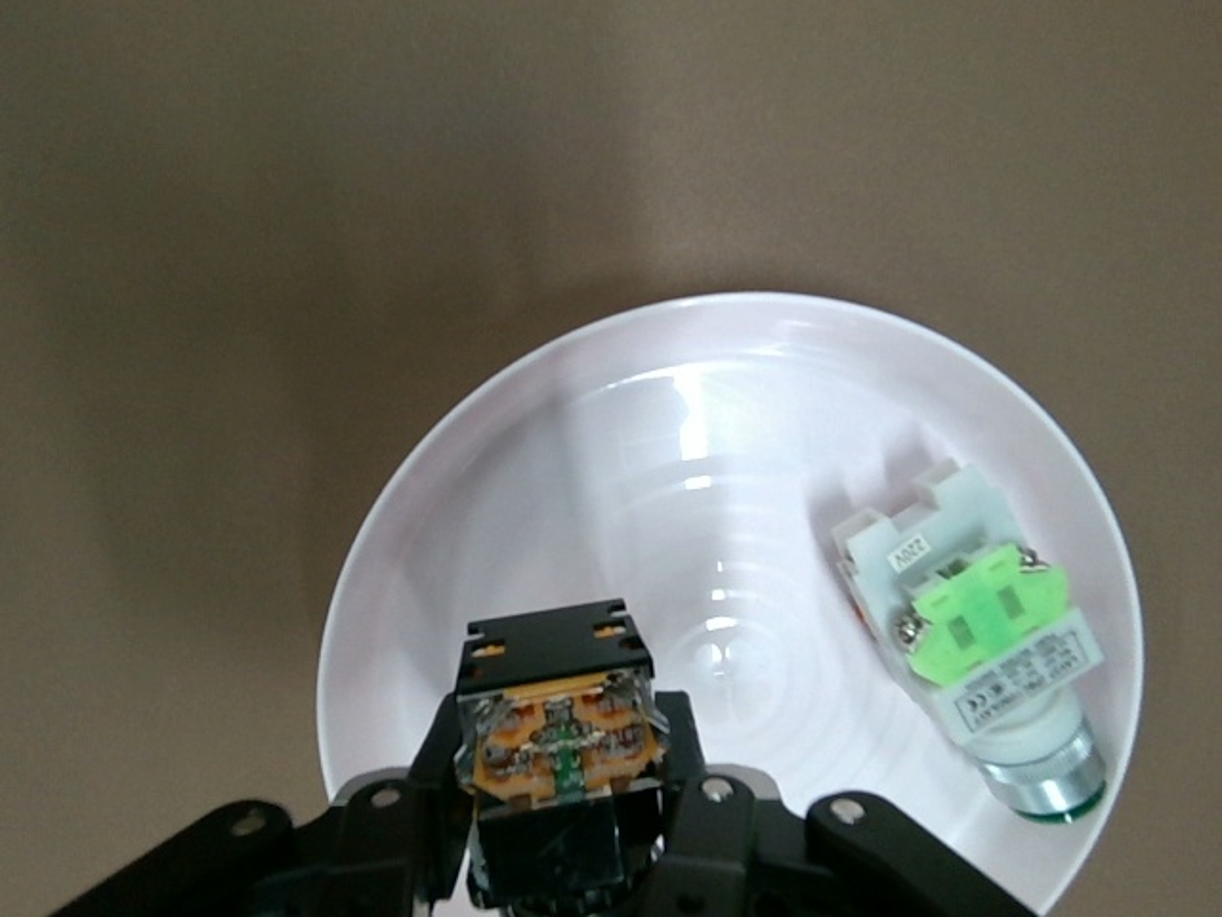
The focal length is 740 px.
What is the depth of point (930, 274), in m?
0.168
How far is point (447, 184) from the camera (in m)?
0.158
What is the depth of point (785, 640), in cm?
17.8
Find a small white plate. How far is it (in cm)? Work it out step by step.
Position in the image: (669, 463)
Opposite edges: (370, 511), (1140, 639)
Size in the image = √((1140 − 370)² + (639 − 511)²) = 781 px
Real size ≈ 17.0 cm
Depth = focal length × real size / size in the image = 740 × 17.0 / 781 = 16.1 cm
